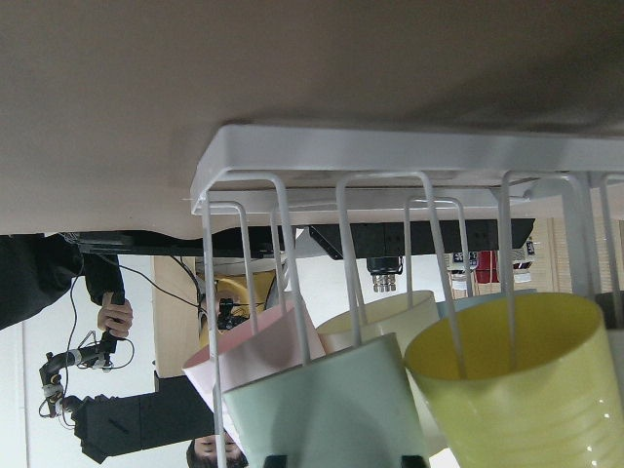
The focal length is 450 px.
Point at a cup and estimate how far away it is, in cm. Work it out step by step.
Position in the image: (544, 413)
Edges: (416, 380), (615, 380)
Apparent size = 615 - 416 = 199 px
Real size ≈ 6.9 cm
Distance from the camera = focal length · real size / apparent size = 450 · 6.9 / 199 = 15.6 cm
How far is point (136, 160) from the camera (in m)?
0.187
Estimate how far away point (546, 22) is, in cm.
9.4
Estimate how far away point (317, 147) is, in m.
0.155
